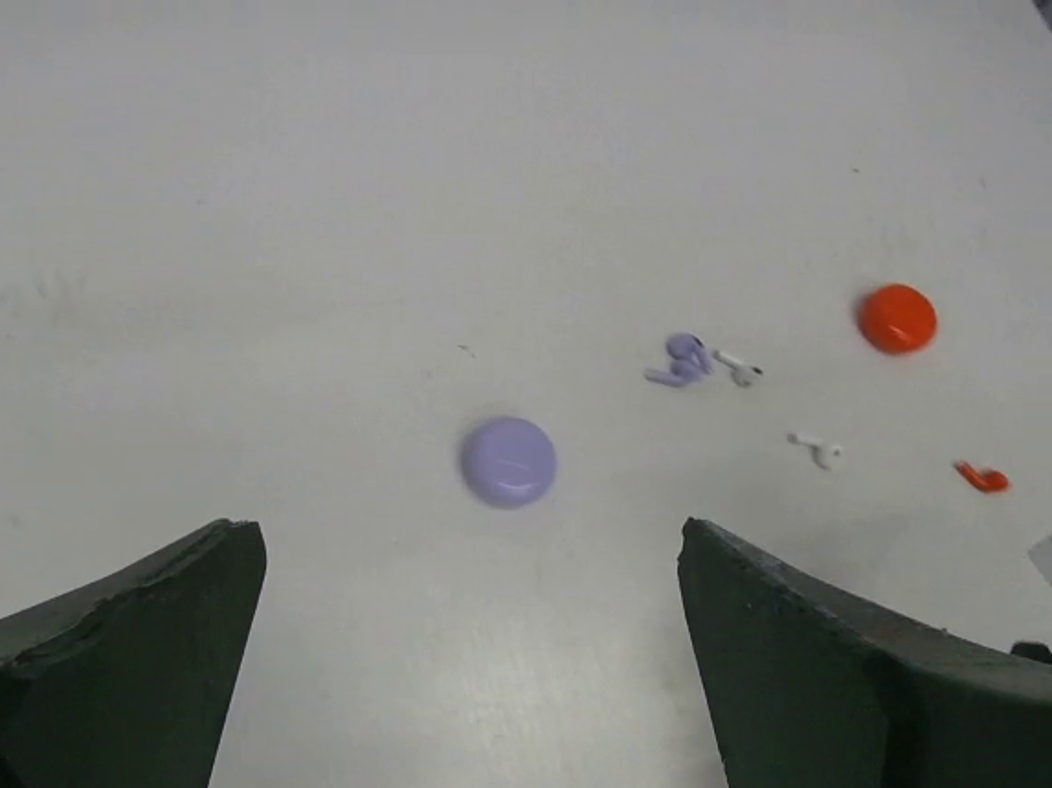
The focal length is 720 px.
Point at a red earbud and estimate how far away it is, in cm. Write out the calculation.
Location: (981, 476)
Endpoints: (958, 473), (1010, 486)
Span in pixels = sqrt((1010 - 958)**2 + (486 - 473)**2) = 54 px
Real span ~ 3.2 cm
Depth = focal length * real span / span in pixels = 720 * 3.2 / 54 = 42.7 cm
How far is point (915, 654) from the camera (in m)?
0.079
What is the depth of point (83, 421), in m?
0.364
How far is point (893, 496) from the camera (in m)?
0.445
